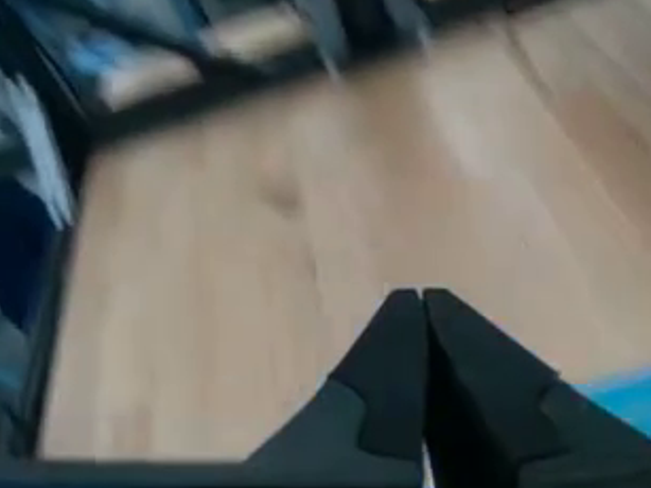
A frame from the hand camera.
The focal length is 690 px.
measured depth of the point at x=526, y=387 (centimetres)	7.5
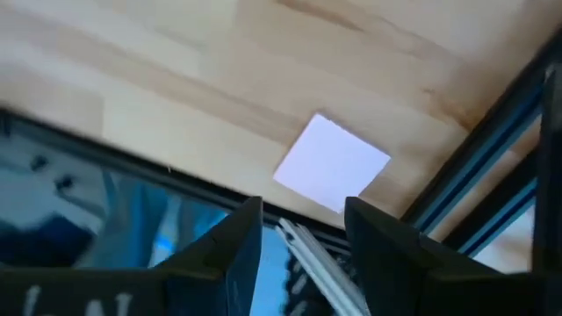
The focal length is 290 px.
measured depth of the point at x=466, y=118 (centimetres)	22.1
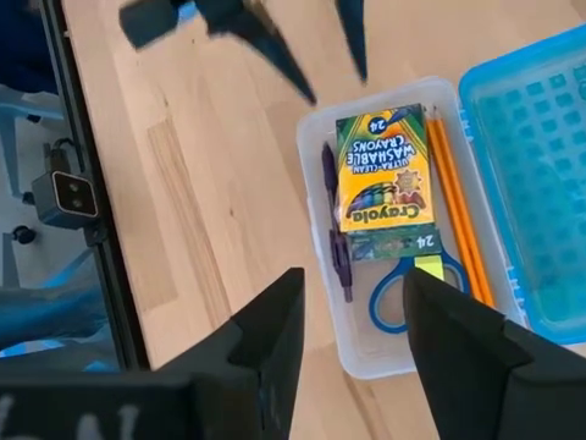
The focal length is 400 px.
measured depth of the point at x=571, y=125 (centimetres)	29.3
